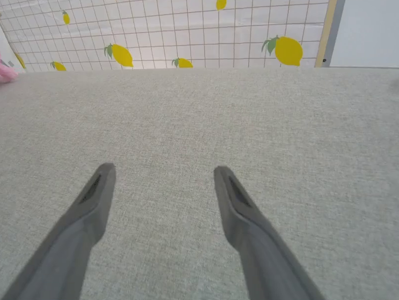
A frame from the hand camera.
> Is the spot at x=0, y=12 more in the foreground than the spot at x=274, y=177?
nope
> Depth check: is the spot at x=366, y=184 in front of the spot at x=392, y=132 from the camera's point of view?
yep
> Between the spot at x=111, y=132 and the spot at x=200, y=179, which is nearer the lens?
spot at x=200, y=179
> Work out how far the spot at x=200, y=179 is from the spot at x=111, y=132. (Unit: centimeters) Leave out the unit.
11.4
